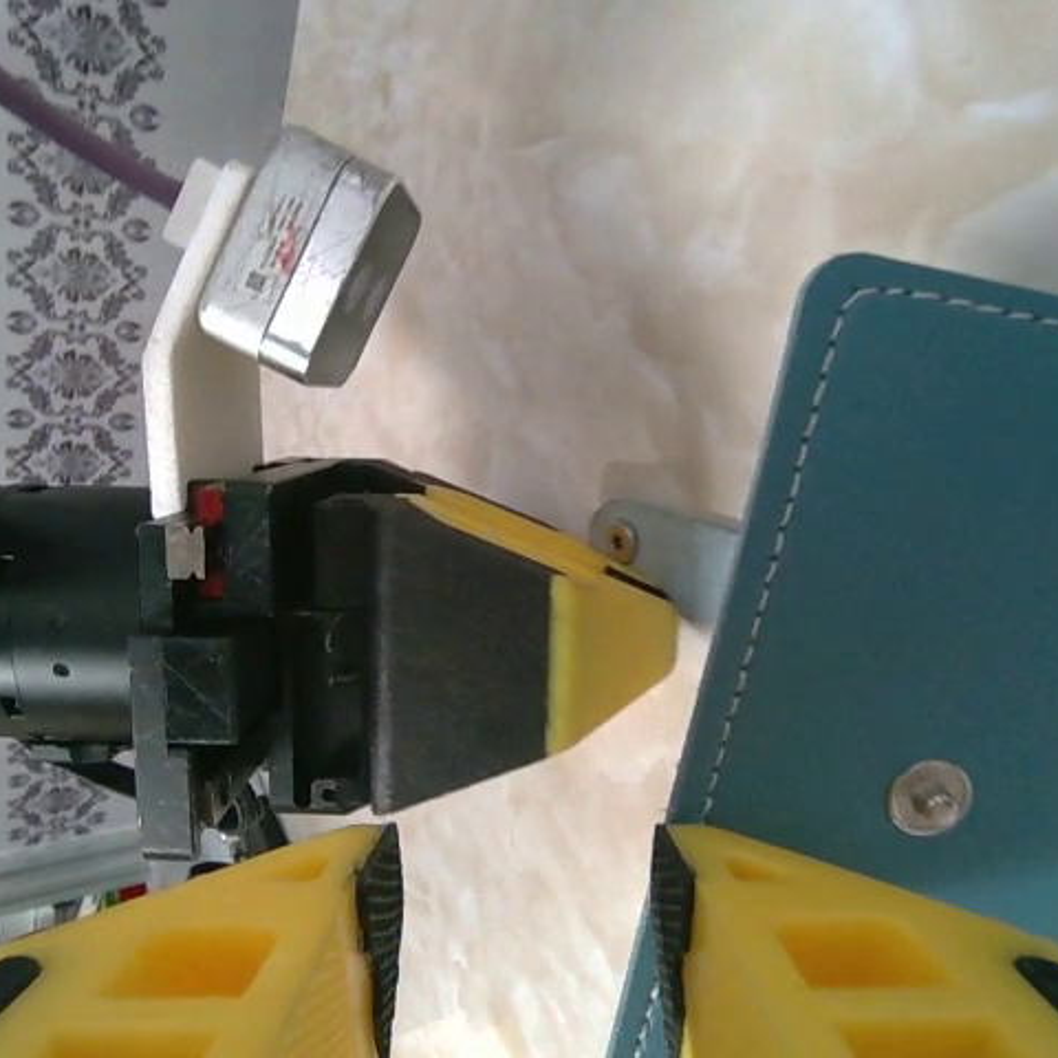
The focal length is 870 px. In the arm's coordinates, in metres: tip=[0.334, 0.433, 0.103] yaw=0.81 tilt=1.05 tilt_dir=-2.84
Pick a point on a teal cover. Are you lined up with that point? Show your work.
Teal cover: at (1008, 552)
Where the gripper would land if it went straight down: (978, 745)
Offset right in the picture: about 0.032 m
Offset up in the picture: about 0.035 m
Picture right, in the arm's axes = (cos(yaw), sin(yaw)) = (cos(0.81), sin(0.81)) = (0.689, 0.724)
Picture up, in the arm's axes = (-sin(yaw), cos(yaw)) = (-0.724, 0.689)
Move = offset right * picture right + offset up * picture up = 0.032 * (0.689, 0.724) + 0.035 * (-0.724, 0.689) = (-0.003, 0.047) m
Goal = tip + move = (0.334, 0.433) + (-0.003, 0.047) = (0.331, 0.480) m
Distance to move = sqrt((-0.003)^2 + 0.047^2) = 0.047 m
Lined up (within 0.02 m)? 0.047 >= 0.02, so no
